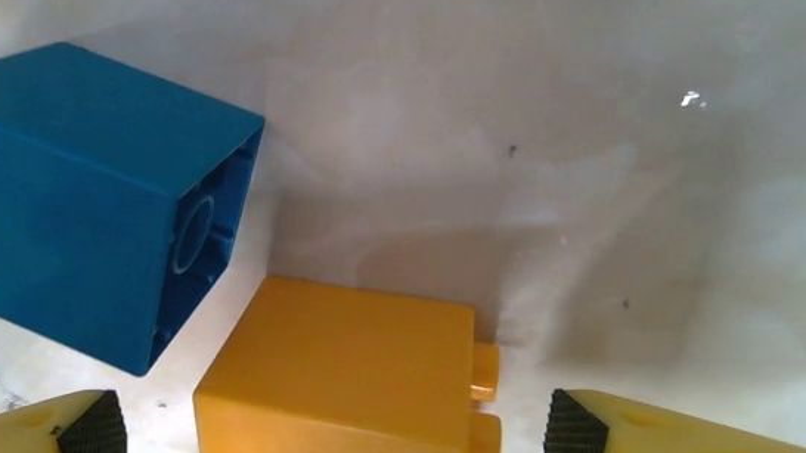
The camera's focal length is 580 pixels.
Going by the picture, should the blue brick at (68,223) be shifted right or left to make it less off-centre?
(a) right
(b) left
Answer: (a)
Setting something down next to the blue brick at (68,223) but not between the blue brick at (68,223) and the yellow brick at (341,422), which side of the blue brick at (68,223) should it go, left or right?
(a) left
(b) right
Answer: (a)
